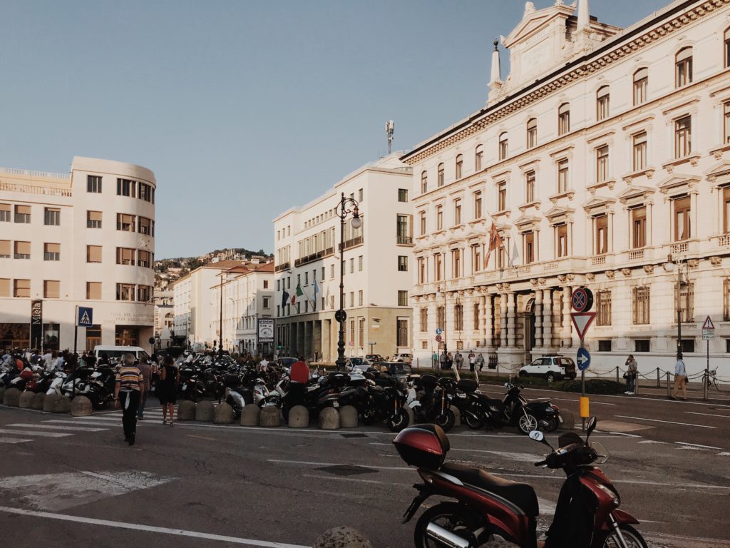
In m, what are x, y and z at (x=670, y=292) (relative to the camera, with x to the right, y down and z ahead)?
(15.96, 0.99, 38.47)

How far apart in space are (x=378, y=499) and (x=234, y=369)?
22.2 meters

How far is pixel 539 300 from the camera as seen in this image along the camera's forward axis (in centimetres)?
4812

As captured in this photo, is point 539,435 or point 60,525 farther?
point 60,525

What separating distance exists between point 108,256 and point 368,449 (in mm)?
49408

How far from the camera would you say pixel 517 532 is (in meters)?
5.68

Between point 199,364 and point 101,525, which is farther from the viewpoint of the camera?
point 199,364

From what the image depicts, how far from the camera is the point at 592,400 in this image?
2664 centimetres

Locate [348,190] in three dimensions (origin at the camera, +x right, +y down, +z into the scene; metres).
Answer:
(-1.70, -8.78, 77.81)

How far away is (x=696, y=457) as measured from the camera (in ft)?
43.1

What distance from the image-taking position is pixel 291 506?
877 centimetres

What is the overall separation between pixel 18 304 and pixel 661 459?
5508 cm

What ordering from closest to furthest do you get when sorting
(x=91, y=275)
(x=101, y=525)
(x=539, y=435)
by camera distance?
(x=539, y=435) → (x=101, y=525) → (x=91, y=275)

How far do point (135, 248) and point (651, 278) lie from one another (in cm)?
3958

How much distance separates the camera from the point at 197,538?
738cm

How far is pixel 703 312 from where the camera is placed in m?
36.5

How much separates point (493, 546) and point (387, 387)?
44.9ft

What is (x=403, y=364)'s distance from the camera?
3838cm

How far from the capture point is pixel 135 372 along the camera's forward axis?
1450 centimetres

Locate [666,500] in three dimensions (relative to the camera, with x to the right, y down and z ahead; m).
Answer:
(3.79, 2.84, 9.25)

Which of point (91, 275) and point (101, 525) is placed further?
point (91, 275)

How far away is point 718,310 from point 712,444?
77.1ft

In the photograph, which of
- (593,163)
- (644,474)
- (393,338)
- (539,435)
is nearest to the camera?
(539,435)
